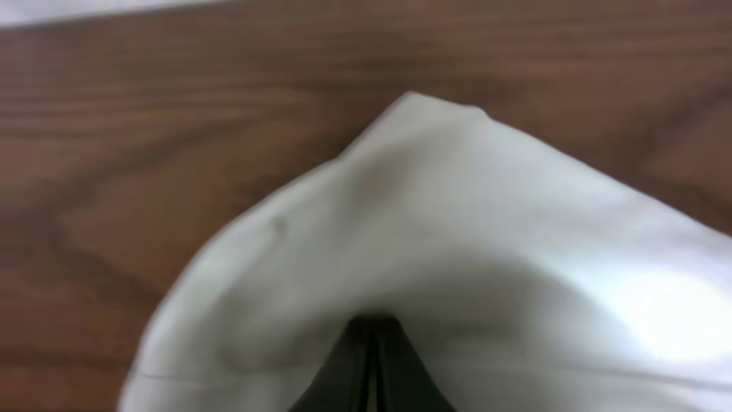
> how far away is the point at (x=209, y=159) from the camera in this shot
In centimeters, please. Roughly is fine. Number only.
13
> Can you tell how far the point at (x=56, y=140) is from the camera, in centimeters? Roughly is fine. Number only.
14
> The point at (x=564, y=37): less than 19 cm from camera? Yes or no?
Yes
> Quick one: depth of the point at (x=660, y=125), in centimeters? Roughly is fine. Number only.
13
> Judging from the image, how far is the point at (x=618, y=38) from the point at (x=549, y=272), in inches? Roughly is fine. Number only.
4
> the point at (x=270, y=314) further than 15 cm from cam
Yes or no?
No
